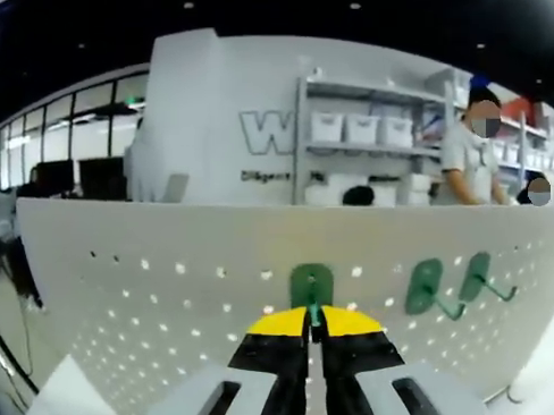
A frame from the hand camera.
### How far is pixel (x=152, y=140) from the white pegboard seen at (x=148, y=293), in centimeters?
257.9 centimeters

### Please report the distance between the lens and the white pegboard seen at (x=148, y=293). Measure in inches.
5.6 inches

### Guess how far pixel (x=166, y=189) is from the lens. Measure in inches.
84.5 inches

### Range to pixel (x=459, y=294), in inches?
5.4 inches

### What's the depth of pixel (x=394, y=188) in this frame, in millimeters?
2278 millimeters

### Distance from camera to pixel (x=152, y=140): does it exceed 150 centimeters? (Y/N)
Y

